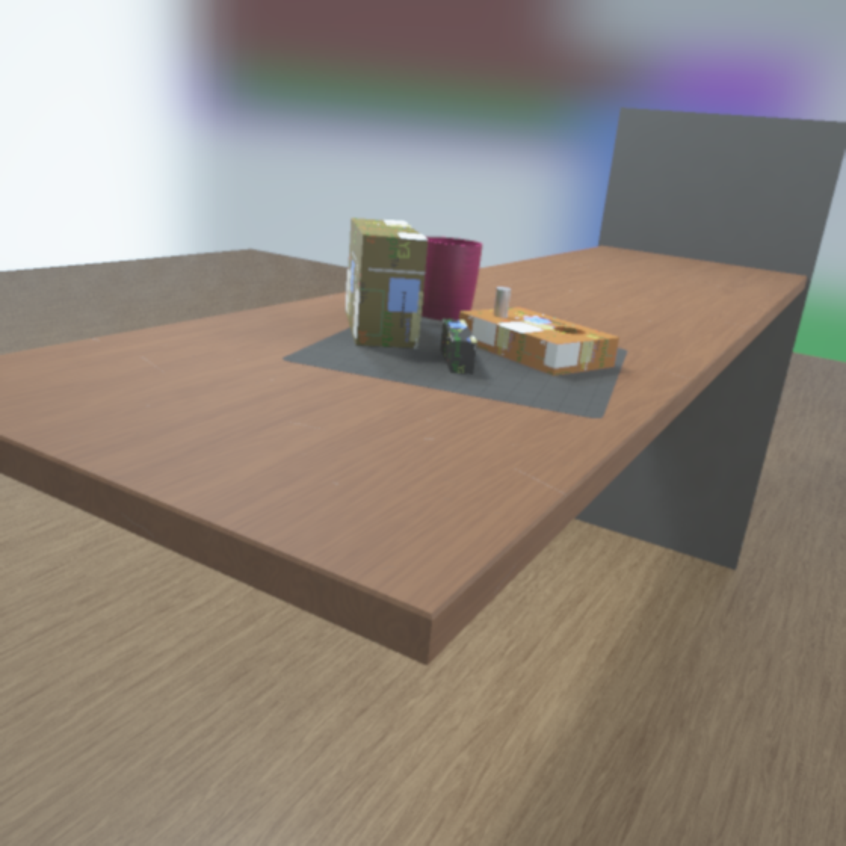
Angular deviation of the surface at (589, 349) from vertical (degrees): 1
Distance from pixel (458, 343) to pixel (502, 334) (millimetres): 101
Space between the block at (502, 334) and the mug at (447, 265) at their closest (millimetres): 71
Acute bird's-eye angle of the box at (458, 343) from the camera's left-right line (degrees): 85
